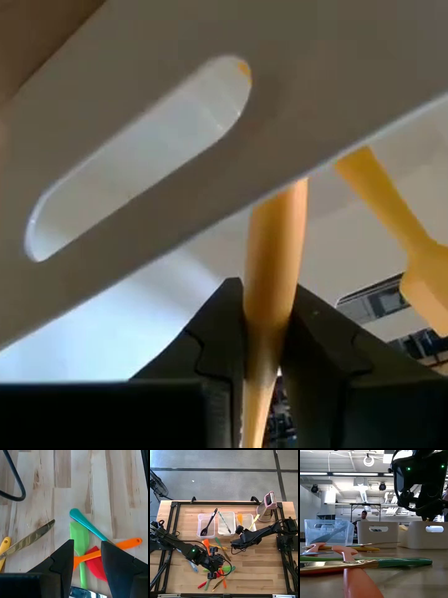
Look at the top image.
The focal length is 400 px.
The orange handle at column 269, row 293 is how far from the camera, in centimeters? around 8.1 centimeters
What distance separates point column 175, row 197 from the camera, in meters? around 0.076 meters
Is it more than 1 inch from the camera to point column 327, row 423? yes
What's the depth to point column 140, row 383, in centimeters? around 3.6 centimeters
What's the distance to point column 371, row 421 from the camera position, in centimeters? around 5.1 centimeters
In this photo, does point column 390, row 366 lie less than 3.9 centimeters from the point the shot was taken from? no
